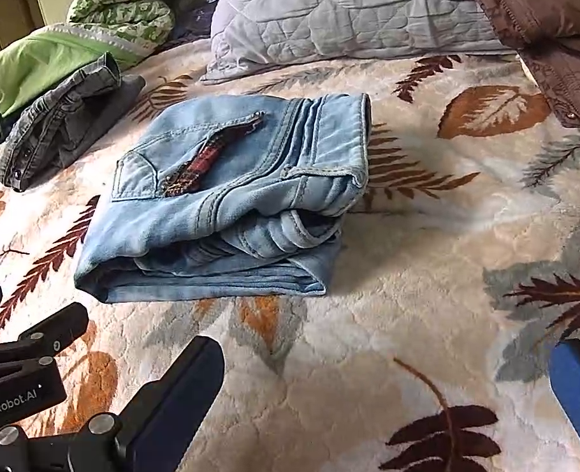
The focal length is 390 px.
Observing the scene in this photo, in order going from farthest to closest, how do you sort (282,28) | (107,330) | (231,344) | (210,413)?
(282,28)
(107,330)
(231,344)
(210,413)

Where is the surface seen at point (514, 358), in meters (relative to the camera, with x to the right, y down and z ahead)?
(0.126, 0.074, 0.192)

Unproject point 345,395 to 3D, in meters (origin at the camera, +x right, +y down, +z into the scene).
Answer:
(0.028, 0.090, 0.208)

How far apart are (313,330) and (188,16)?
0.74 metres

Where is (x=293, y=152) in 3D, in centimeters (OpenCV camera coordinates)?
(0.2, -6.6, 30.6)

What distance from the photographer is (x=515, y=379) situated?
18.4 cm

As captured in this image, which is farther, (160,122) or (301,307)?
(160,122)

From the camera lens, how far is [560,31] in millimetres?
311

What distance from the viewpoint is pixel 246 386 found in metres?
0.22

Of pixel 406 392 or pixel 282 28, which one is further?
pixel 282 28

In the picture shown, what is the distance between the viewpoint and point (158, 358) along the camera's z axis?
252 millimetres

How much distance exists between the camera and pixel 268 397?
0.22m

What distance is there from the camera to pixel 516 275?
23.0 centimetres

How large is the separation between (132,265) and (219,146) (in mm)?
114

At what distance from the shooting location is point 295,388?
218mm

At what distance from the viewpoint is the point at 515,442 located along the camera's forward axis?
0.16m

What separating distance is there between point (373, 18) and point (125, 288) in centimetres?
43.9

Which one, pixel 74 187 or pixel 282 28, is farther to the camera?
pixel 282 28

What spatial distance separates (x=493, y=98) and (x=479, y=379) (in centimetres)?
35.2

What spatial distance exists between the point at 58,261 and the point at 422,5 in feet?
1.69

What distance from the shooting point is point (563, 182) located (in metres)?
0.27

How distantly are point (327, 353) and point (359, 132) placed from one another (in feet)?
0.55

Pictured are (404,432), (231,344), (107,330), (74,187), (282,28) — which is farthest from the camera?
(282,28)
